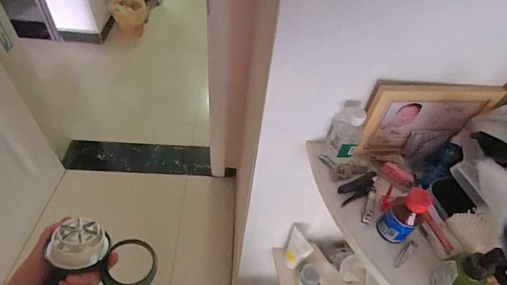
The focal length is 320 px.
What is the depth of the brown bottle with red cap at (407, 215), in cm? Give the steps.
Endpoints: (421, 188), (384, 240)
Real span ≈ 8.8 cm
Span in pixels = √((421 - 384)² + (240 - 188)²) = 64 px
Distance from the camera = focal length × real span / span in pixels = 320 × 8.8 / 64 = 44.0 cm
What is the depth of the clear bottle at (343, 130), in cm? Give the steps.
Endpoints: (354, 107), (336, 159)
Real span ≈ 9.2 cm
Span in pixels = √((354 - 336)² + (159 - 107)²) = 55 px
Distance from the camera = focal length × real span / span in pixels = 320 × 9.2 / 55 = 53.5 cm
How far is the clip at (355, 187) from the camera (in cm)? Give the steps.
Endpoints: (337, 192), (376, 173)
Real span ≈ 7.2 cm
Span in pixels = √((376 - 337)² + (192 - 173)²) = 43 px
Distance from the camera = focal length × real span / span in pixels = 320 × 7.2 / 43 = 53.6 cm
